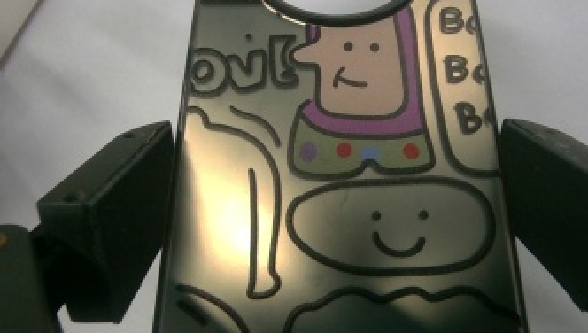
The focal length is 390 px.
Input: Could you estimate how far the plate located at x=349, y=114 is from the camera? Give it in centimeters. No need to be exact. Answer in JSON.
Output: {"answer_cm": 8}
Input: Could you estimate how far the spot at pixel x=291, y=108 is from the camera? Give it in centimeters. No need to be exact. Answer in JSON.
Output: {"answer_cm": 9}
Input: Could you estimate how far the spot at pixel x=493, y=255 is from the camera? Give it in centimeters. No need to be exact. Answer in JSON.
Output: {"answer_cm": 8}
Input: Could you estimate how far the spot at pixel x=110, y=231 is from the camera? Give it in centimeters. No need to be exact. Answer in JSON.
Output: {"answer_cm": 7}
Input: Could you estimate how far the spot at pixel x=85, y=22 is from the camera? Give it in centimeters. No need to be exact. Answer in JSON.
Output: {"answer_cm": 29}
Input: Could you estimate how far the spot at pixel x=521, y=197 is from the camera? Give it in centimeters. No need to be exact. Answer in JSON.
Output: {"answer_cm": 8}
